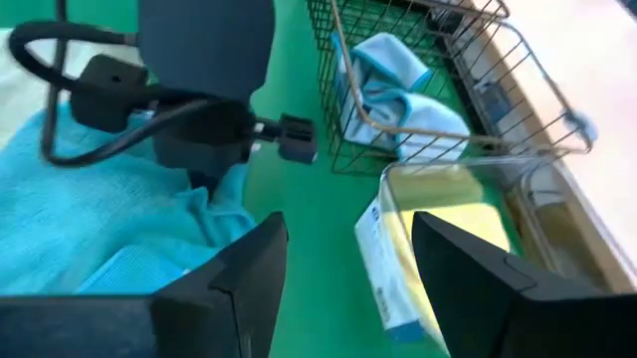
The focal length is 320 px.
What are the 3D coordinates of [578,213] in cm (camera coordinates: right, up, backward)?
(30.6, -4.0, -37.3)

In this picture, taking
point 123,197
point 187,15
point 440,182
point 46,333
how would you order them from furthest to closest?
1. point 440,182
2. point 123,197
3. point 187,15
4. point 46,333

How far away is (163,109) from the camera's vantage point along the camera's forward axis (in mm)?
190

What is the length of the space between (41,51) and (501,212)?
55.2 centimetres

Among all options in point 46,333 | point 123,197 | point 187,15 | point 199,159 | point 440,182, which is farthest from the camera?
point 440,182

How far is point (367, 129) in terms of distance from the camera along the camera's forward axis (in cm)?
40.5

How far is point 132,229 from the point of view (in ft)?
0.809

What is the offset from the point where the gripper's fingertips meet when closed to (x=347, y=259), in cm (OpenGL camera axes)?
(2.1, -6.5, -22.7)

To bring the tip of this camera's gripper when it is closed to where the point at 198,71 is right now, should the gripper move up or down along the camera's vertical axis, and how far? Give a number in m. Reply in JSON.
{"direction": "up", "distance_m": 0.072}

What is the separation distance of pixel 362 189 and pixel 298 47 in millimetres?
248

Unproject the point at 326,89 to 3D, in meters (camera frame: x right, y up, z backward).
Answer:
(0.013, 0.129, -0.457)

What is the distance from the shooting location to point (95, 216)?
0.803 ft

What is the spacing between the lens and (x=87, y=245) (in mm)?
233

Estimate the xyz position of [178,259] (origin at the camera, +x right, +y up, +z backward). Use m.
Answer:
(-0.108, -0.062, -0.248)

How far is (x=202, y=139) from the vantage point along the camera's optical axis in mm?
202

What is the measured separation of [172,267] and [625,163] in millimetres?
729

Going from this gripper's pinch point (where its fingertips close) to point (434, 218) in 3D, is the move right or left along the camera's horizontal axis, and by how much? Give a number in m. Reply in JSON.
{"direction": "right", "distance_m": 0.025}

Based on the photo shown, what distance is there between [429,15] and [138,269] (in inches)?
27.10

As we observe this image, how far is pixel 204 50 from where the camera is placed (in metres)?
0.153

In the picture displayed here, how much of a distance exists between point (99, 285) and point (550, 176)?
472mm

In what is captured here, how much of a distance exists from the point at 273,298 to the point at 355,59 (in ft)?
1.275

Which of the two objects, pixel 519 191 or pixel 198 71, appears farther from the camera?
pixel 519 191

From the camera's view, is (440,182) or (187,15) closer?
(187,15)

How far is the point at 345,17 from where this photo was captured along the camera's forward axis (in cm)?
56.8

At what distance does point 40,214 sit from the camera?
23.9 cm

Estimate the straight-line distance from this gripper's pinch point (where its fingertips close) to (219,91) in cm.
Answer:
10.6

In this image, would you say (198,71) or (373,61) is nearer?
(198,71)
